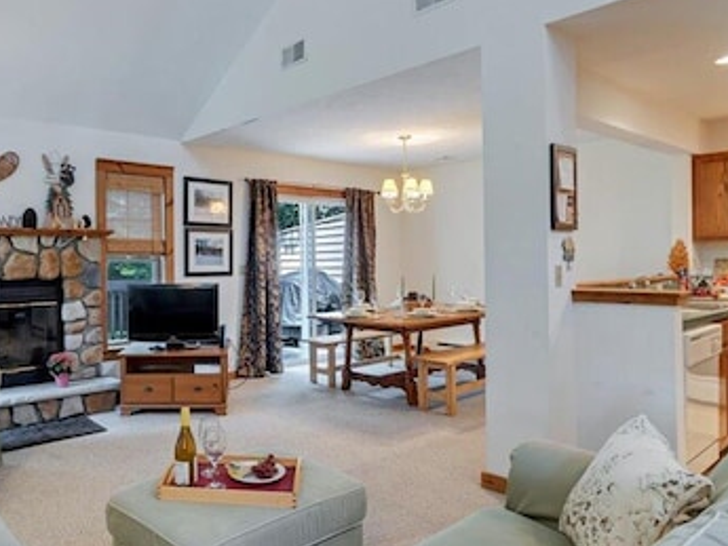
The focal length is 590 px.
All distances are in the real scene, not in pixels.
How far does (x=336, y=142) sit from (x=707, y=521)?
17.3ft

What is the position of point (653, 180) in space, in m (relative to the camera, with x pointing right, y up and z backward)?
(2.49, 0.84, -5.93)

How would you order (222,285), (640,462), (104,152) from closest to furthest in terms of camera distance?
(640,462) → (104,152) → (222,285)

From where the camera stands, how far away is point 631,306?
3411mm

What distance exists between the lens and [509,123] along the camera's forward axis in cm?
339

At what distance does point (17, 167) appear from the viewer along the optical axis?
451cm

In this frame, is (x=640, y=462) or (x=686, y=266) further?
(x=686, y=266)

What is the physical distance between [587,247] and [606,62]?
9.46 ft

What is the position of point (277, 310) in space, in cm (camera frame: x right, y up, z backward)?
(-100, -42, -651)

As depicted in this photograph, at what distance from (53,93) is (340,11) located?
2.40m

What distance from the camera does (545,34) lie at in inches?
128

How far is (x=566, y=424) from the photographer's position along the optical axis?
350 centimetres

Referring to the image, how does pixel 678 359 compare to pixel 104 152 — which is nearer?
pixel 678 359

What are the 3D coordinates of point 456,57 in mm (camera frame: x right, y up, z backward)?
(510, 1275, -3649)

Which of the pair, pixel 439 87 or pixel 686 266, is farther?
pixel 686 266

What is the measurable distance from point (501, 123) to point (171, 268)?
3590mm

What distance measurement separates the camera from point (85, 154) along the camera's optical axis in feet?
16.3

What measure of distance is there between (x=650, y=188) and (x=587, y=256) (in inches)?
35.1

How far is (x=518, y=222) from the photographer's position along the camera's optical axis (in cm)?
338

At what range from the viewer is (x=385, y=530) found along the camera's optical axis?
2.90 metres

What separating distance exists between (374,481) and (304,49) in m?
3.11

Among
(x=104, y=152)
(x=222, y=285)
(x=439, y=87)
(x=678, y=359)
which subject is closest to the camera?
(x=678, y=359)

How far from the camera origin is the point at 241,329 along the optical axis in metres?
6.28
